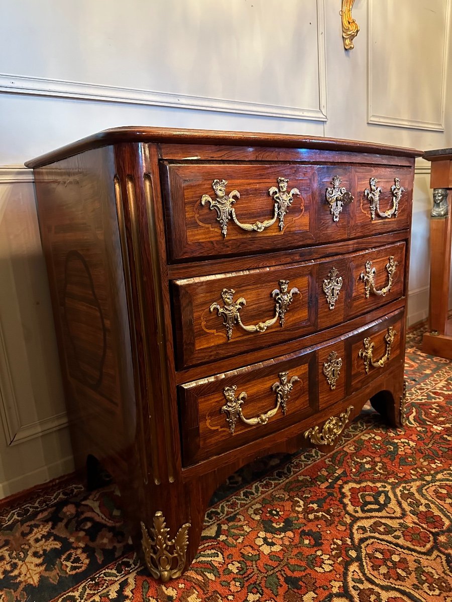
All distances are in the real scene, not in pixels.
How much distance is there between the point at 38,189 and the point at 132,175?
502mm

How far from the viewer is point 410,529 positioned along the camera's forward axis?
3.38 feet

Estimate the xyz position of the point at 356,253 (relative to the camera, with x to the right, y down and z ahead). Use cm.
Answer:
(35, -13, 114)

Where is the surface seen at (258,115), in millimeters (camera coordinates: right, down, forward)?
(124, -710, 1604)

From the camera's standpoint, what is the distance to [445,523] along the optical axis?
104 centimetres

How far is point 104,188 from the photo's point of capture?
79cm

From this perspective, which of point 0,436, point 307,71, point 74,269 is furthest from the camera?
point 307,71

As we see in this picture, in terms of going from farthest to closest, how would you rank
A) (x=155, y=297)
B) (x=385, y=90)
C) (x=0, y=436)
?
(x=385, y=90), (x=0, y=436), (x=155, y=297)

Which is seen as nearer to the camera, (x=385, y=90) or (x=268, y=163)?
(x=268, y=163)

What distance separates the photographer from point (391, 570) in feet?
3.00

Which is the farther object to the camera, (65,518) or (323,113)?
(323,113)

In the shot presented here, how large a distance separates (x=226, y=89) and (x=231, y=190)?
2.81ft

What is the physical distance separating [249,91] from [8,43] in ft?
2.71

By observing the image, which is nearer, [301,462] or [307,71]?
[301,462]

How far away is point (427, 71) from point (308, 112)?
113cm

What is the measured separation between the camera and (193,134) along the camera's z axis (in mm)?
748

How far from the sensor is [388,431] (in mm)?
1482

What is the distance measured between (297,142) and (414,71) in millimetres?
1891

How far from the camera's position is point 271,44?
1.60 metres

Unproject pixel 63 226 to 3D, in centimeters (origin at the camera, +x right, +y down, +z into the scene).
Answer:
(-39, -18, 101)

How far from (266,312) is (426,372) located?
4.41 ft

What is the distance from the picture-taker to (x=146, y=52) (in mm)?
1280

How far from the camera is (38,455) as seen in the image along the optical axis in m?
1.26
